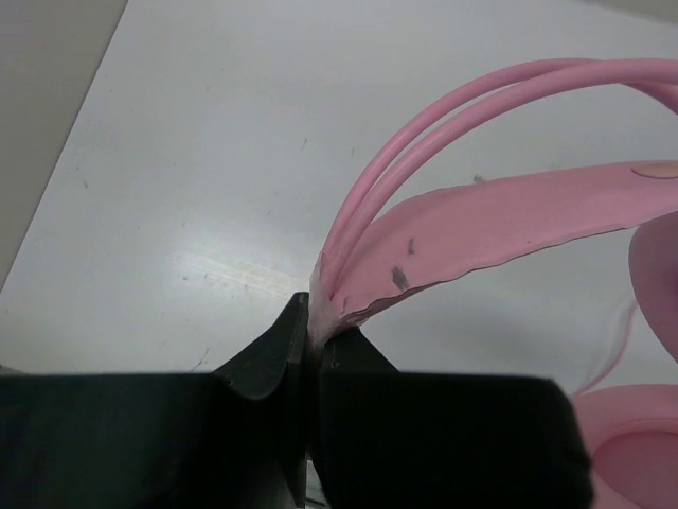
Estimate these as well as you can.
How far into the scene is pixel x=287, y=227, counting from the camera? Reply in plain English. -> 52.6 centimetres or so.
Give the depth of pixel x=639, y=358 relative to the camera. Reply in plain English. -> Maybe 49.8 centimetres.
How far apart, point to point, are pixel x=639, y=358 and pixel x=315, y=249? Reply in plain English. -> Close to 41.5 centimetres.
Give me the depth of pixel x=283, y=208. Reply in plain English. -> Its depth is about 53.0 centimetres.
What is the true 3D distance from pixel x=79, y=28 to pixel x=241, y=50? Reply in plain English. -> Close to 19.9 centimetres.
Is pixel x=241, y=50 less than 30 centimetres away from where the picture was taken? (Y/N) -> N
How far away from the viewer does pixel x=315, y=249 sit? Reply in plain English. -> About 52.1 centimetres.
What's the camera's distance to pixel x=170, y=93? Reply in plain English. -> 55.7 centimetres.
